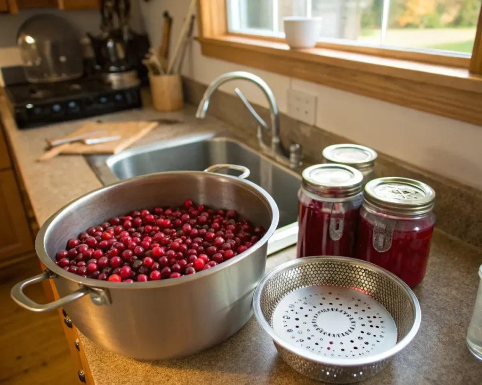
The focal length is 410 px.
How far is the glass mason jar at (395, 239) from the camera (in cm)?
69.0
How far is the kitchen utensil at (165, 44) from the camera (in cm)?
192.0
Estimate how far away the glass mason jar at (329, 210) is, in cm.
74.1
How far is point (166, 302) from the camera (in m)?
0.57
